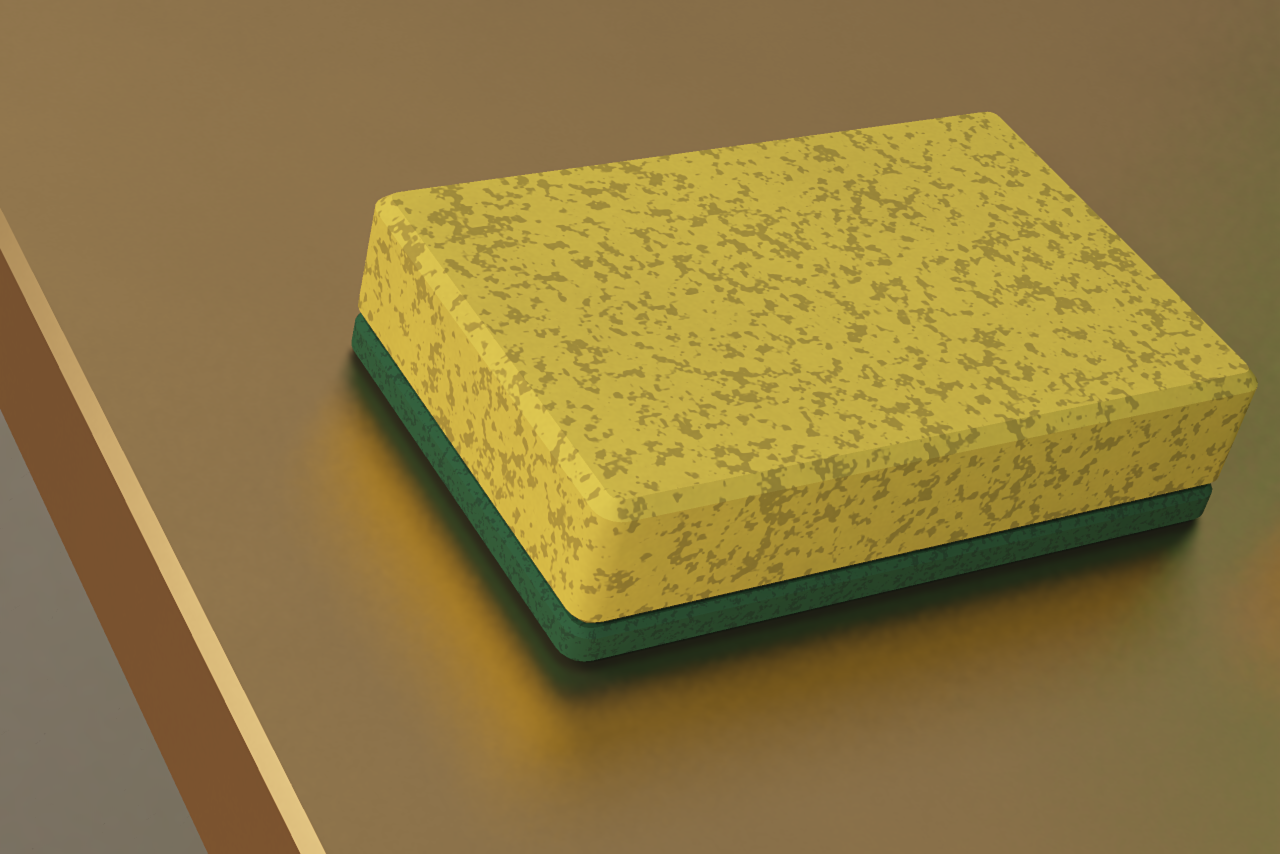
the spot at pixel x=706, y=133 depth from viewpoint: 477 mm
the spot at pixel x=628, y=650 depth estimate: 372 mm
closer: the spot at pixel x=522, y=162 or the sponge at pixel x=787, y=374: the sponge at pixel x=787, y=374
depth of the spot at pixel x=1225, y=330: 462 mm
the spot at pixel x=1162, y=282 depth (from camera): 419 mm
